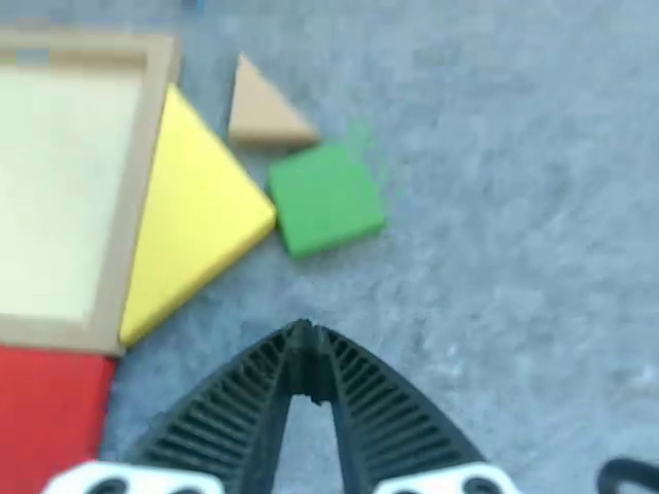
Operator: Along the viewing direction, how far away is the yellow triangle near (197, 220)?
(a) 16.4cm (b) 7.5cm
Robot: a
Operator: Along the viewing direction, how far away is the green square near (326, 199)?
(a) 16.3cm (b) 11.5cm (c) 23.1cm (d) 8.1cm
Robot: a
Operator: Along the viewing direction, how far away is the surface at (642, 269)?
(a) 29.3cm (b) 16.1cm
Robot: b
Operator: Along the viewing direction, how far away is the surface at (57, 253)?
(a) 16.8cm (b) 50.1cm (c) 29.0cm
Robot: a
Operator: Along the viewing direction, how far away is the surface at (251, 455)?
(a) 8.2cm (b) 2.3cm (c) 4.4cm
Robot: a
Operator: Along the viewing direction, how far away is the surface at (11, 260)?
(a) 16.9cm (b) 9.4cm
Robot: a
